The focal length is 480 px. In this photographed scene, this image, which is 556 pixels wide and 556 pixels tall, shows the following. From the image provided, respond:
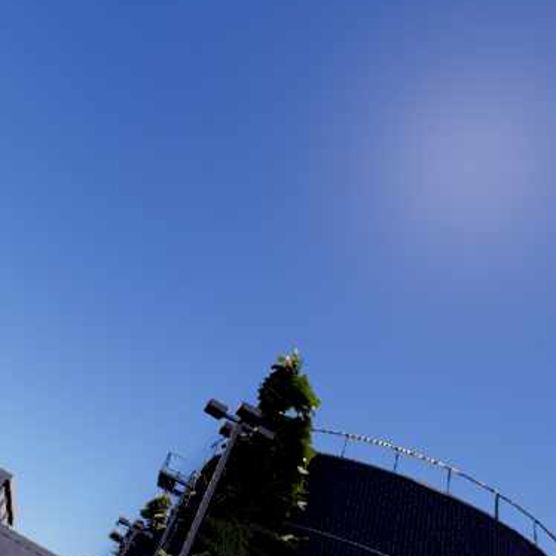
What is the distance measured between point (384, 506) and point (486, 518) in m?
4.05

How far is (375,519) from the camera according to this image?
1827 centimetres

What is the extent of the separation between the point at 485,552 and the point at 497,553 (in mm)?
562

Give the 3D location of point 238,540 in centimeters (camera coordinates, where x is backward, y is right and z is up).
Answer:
(-1468, -131, -801)

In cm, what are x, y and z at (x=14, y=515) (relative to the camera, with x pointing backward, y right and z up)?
(-7411, -4299, -3824)

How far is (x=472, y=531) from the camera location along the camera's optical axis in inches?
735

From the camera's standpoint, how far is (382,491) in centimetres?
1903

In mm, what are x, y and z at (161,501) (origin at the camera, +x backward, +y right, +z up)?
(-49364, -12512, -23355)

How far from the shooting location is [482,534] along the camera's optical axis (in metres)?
18.7

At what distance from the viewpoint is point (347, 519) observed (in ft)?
60.1

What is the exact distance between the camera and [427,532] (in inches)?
714

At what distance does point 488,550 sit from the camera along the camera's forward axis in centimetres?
1845

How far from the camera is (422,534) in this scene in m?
18.1

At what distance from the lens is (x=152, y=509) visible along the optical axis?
47996mm
